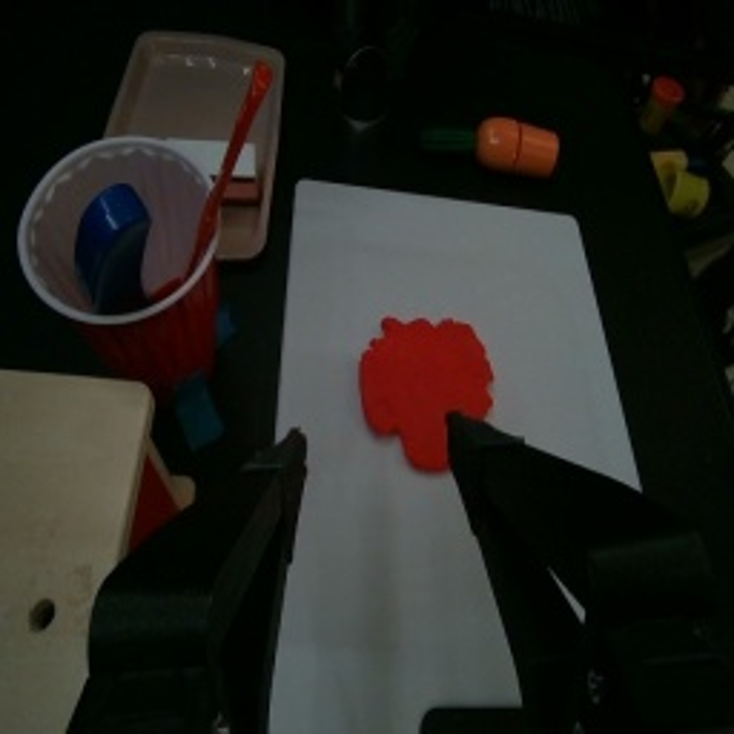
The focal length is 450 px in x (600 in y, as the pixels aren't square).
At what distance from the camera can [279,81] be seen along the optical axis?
0.45m

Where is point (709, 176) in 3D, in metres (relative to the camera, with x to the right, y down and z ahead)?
(0.633, -0.270, 0.825)

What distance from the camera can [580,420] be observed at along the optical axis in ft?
1.18

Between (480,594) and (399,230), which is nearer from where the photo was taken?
(480,594)

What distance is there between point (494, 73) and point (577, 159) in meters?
0.12

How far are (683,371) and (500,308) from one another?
16.9 cm

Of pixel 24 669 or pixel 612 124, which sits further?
pixel 612 124

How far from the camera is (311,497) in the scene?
0.31 meters

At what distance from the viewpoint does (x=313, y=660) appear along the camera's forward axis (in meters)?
0.27

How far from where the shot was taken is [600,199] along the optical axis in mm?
457

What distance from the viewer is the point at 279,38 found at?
478 millimetres

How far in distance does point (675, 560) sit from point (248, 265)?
0.34 m

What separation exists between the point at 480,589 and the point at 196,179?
26.5cm

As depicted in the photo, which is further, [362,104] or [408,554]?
[362,104]

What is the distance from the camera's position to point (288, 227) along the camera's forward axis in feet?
1.27

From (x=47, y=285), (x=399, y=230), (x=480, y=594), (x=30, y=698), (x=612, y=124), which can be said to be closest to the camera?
(x=30, y=698)

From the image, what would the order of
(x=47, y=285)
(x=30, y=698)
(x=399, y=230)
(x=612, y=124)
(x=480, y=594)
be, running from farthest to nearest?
(x=612, y=124)
(x=399, y=230)
(x=480, y=594)
(x=47, y=285)
(x=30, y=698)

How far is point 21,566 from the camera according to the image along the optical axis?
0.16 m

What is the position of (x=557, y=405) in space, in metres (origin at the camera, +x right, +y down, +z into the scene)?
(0.152, 0.021, 0.360)

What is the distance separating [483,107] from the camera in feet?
1.58

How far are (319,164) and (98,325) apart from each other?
0.25 metres

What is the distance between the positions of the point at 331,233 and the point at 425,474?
176 mm

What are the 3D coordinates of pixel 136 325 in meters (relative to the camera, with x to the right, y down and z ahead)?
(-0.117, -0.017, 0.225)
